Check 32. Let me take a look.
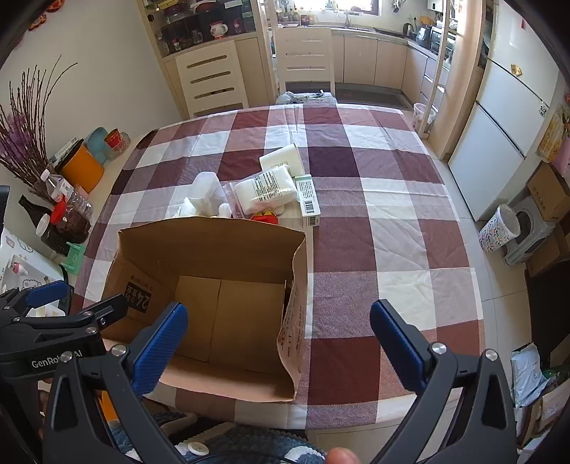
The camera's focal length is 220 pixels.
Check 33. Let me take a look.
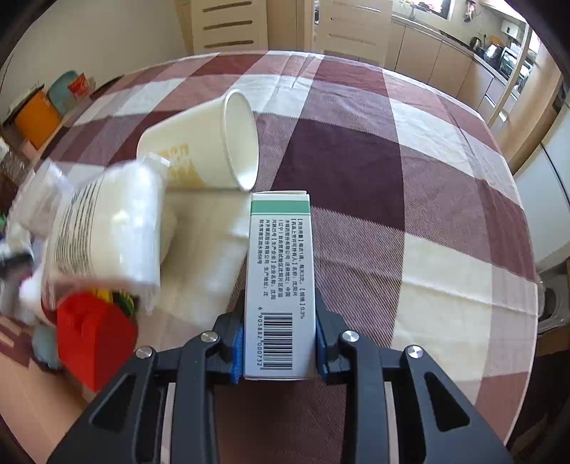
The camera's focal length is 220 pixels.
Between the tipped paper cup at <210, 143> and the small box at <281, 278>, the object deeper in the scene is the tipped paper cup.
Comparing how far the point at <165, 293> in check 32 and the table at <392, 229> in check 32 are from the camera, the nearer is the point at <165, 293> in check 32.
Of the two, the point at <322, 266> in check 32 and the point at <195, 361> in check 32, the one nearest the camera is the point at <195, 361> in check 32.
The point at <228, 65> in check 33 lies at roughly 248 millimetres from the camera.
